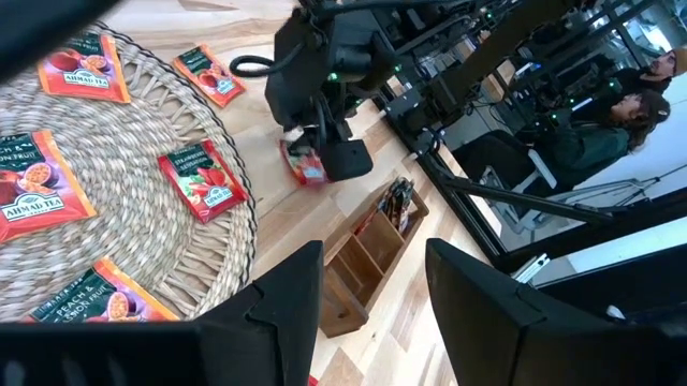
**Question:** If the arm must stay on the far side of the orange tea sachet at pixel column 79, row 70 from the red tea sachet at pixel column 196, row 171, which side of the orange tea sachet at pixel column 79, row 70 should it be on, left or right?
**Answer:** Left

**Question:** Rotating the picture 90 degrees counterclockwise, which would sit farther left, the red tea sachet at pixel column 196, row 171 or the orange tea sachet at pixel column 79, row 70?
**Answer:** The orange tea sachet

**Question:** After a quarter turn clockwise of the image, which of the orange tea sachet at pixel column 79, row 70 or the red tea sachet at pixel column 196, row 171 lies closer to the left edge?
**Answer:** The red tea sachet

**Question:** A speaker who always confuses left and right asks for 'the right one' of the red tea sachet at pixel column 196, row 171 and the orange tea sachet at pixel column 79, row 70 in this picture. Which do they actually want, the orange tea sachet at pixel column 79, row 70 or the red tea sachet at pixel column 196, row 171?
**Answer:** The orange tea sachet

